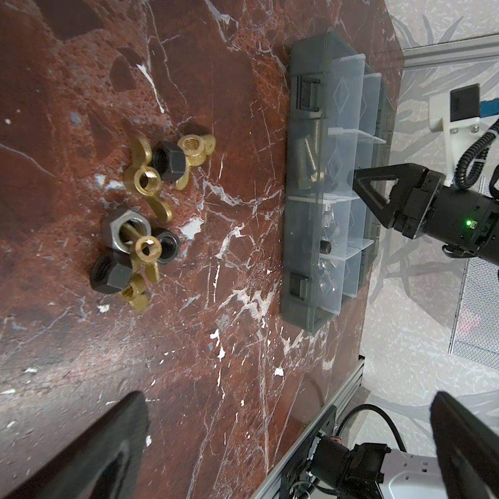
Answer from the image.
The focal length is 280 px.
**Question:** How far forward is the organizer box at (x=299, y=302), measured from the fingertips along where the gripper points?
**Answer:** 20.5 centimeters from the fingertips.

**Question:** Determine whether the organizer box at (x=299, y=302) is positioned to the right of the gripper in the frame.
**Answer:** yes

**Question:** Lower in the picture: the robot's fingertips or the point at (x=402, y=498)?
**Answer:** In the picture, the point at (x=402, y=498) appears lower than the robot's fingertips.

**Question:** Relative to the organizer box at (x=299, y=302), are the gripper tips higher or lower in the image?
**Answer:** The gripper tips are lower in the image.

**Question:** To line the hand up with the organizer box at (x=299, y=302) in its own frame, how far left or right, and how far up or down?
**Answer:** Move 1.0 centimeters to the right and 11.3 centimeters down.

